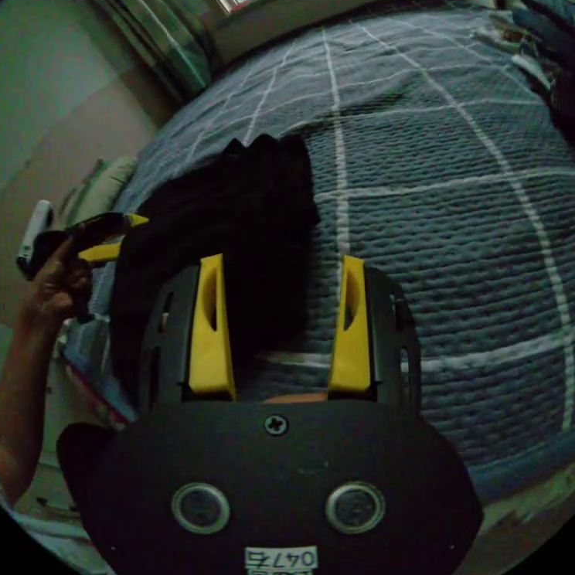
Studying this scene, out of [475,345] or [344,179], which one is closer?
[475,345]

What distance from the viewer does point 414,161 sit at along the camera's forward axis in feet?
0.743

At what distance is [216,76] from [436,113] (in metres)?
2.200

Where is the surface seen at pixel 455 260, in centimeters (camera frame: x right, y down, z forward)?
(16.1, -2.1, 17.0)

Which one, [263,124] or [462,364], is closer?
[462,364]

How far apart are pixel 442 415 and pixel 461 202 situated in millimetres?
216

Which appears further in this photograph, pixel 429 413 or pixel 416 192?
pixel 416 192

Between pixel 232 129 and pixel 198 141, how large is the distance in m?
0.170

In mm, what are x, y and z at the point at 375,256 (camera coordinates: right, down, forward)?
(90, -30, 207)

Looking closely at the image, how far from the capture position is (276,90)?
0.510 metres

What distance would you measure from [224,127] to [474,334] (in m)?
0.735

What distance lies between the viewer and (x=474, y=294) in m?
0.154

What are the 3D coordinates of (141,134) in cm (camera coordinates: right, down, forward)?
(-127.5, -125.9, 131.7)

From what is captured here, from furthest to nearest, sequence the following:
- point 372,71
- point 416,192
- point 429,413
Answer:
point 372,71
point 416,192
point 429,413

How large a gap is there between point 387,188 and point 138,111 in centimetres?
222.9

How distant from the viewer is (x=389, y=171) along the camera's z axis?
237 millimetres

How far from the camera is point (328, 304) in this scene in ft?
0.681

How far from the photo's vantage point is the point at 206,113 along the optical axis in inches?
29.03

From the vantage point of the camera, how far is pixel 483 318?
144 millimetres

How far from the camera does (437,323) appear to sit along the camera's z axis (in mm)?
163

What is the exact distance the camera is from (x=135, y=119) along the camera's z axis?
48.50 inches

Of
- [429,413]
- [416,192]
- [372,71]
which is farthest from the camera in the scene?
[372,71]

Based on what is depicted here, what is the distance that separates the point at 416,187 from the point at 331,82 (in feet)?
1.499
